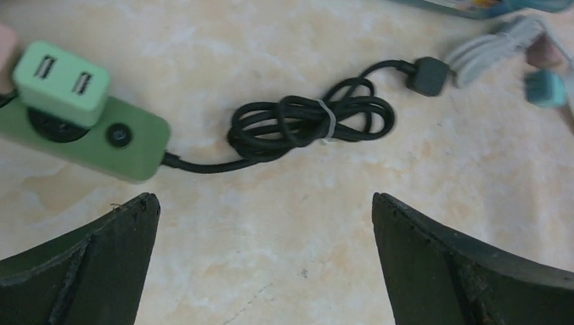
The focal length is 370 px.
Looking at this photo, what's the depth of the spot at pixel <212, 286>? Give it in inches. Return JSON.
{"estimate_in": 10.8}
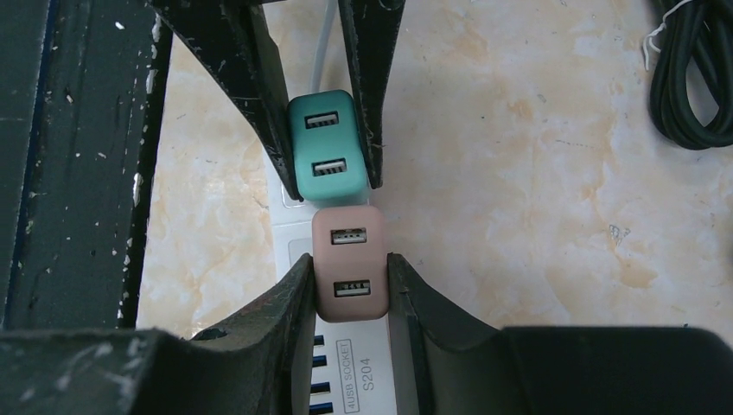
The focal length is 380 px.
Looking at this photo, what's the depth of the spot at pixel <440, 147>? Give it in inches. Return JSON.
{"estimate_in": 8.4}
